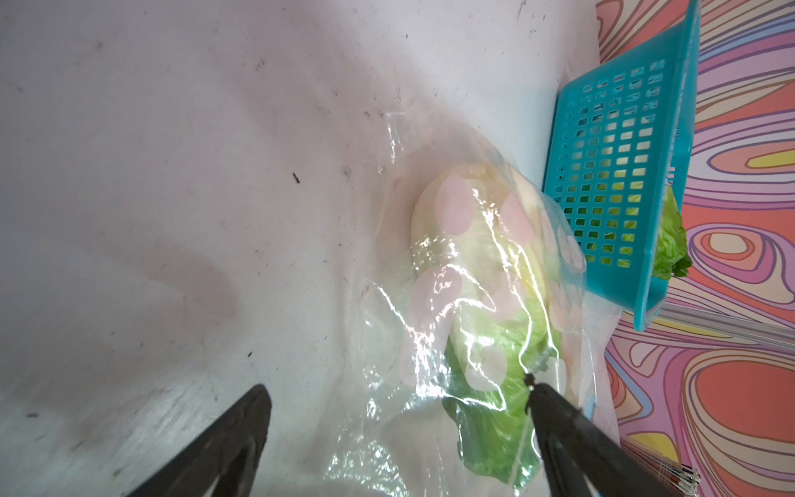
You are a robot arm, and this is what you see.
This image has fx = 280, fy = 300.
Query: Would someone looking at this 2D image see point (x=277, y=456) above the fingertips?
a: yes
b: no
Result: b
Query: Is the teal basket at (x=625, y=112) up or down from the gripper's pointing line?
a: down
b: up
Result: b
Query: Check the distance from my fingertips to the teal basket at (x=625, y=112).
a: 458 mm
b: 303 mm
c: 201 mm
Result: b
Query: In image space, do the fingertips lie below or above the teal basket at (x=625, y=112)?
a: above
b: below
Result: b
